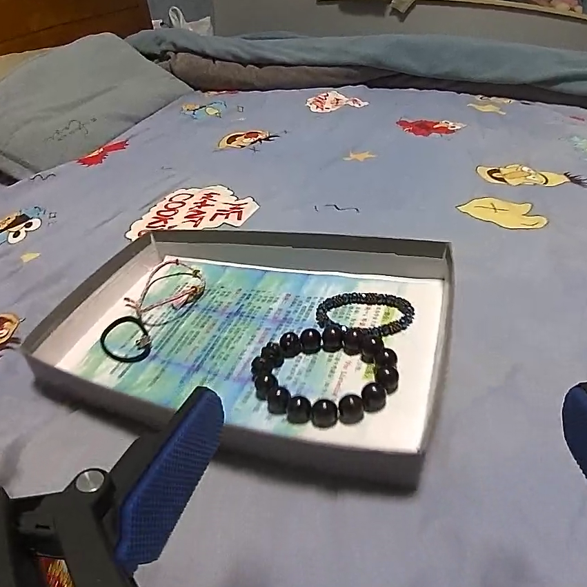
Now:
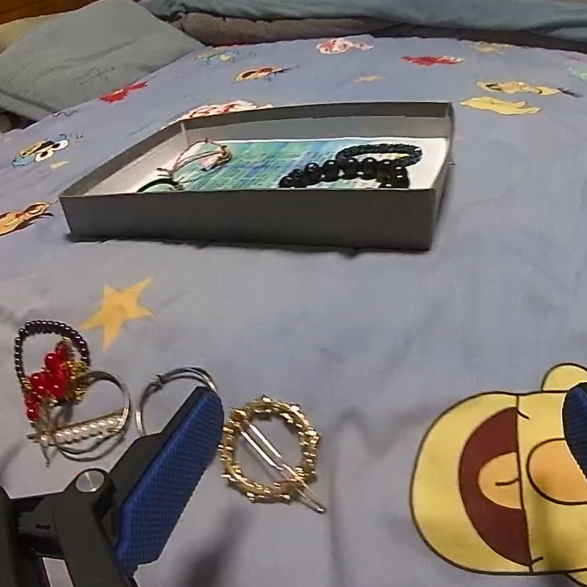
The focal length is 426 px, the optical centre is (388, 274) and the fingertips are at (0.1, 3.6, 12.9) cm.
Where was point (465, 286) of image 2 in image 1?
[451, 554]
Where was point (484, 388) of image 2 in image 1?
out of view
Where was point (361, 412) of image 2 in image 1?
out of view
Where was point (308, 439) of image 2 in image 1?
out of view
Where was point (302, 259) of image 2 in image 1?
[279, 492]
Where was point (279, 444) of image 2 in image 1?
out of view
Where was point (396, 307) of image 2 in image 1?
[378, 578]
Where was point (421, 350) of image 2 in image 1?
out of view
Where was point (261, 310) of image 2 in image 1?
[240, 561]
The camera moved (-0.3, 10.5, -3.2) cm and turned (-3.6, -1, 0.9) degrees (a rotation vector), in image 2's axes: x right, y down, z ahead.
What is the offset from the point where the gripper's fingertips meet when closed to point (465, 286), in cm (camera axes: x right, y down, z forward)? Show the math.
Match in image 1: (451, 554)
Lens distortion: too large to triangulate
Depth ≈ 19.2 cm
Right of the camera = (x - centre x) · depth / focal length = (465 - 388) · 19.2 / 426 = 3.5 cm
Down from the camera = (y - centre y) · depth / focal length = (286 - 274) · 19.2 / 426 = 0.5 cm
From the fingertips = (right, down, depth) - fingertips = (3.5, 0.5, 19.2) - (0.1, 3.6, 12.9) = (3.4, -3.1, 6.3) cm
Is that point where the fingertips would close? no
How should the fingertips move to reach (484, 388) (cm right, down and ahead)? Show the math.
Match in image 1: out of view, so can't triangulate
Depth ≈ 15.2 cm
Right of the camera ≈ 3.6 cm
Down from the camera ≈ 4.3 cm
From the fingertips = (right, down, depth) - fingertips = (3.6, 4.3, 15.2) - (0.1, 3.6, 12.9) = (3.5, 0.7, 2.3) cm
Is that point where the fingertips would close? no
